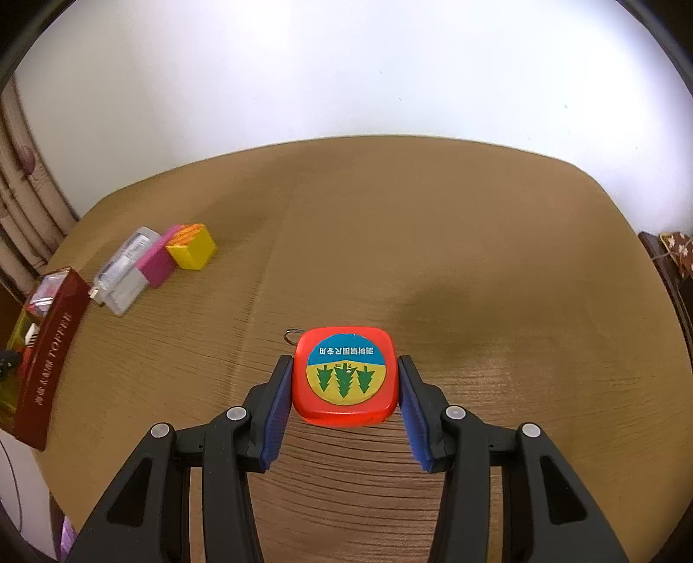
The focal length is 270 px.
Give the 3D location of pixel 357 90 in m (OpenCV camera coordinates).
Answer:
(0.020, -0.300, 0.315)

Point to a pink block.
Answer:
(158,262)

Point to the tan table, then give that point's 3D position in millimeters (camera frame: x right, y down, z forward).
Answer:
(433,217), at (74, -63, 208)

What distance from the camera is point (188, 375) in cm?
14.7

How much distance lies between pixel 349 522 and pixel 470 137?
0.473 metres

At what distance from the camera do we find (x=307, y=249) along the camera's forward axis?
20.1 centimetres

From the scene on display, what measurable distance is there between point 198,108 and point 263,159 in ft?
0.666

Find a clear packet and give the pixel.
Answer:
(124,269)

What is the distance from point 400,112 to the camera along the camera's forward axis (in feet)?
1.095

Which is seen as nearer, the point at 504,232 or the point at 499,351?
the point at 499,351

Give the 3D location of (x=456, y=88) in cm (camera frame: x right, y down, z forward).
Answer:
(16.4, -29.8, 28.0)

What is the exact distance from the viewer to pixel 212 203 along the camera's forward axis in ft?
0.914

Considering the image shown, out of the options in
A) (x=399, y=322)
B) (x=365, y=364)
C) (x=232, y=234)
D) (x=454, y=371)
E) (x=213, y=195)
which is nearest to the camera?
(x=365, y=364)

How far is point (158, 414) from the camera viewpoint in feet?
0.427

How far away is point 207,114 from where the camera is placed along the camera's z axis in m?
0.354

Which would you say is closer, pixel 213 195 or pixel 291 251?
pixel 291 251

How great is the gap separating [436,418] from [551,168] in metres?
0.383

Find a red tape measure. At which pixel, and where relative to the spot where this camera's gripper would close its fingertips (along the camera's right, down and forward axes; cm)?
(344,373), offset (-0.1, -0.6, -2.9)

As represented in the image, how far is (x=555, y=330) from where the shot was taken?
0.427 ft

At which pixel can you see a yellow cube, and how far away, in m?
[193, 247], 0.200 m

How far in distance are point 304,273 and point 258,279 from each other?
0.035m

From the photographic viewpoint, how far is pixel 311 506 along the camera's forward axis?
0.313 ft
